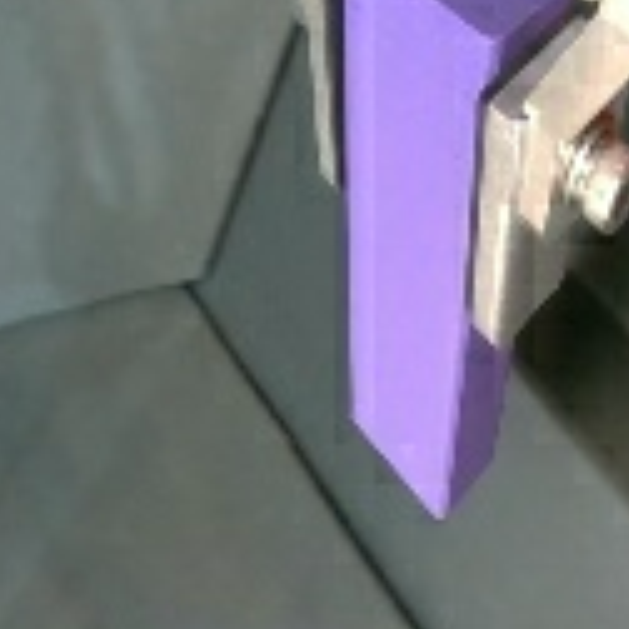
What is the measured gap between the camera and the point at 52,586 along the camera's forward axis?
0.404 meters

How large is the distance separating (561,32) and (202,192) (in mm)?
330

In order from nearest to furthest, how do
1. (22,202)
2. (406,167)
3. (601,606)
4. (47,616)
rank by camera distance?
1. (406,167)
2. (601,606)
3. (47,616)
4. (22,202)

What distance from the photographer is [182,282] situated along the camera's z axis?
0.458 meters

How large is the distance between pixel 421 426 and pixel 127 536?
27.2cm

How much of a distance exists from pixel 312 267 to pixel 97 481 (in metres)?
0.143

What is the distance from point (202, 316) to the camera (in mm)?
453

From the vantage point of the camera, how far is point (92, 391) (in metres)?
0.447

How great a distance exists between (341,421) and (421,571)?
0.070m

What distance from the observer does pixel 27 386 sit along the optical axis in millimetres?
456

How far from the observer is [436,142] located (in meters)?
0.129

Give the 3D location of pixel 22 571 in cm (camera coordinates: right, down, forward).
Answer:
(-14.8, 9.9, 41.0)

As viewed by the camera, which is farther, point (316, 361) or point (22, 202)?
point (22, 202)

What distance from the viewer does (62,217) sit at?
1.463ft

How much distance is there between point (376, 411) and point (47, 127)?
0.979 ft

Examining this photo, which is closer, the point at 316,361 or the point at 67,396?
the point at 316,361

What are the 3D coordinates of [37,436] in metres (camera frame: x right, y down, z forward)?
(-0.150, 0.051, 0.441)

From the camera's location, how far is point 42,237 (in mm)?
453

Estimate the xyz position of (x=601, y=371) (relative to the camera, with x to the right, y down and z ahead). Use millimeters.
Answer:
(107, 16, 281)

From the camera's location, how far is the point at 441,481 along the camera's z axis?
0.176 m

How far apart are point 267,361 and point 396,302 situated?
0.892 feet

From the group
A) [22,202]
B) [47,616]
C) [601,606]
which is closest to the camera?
[601,606]
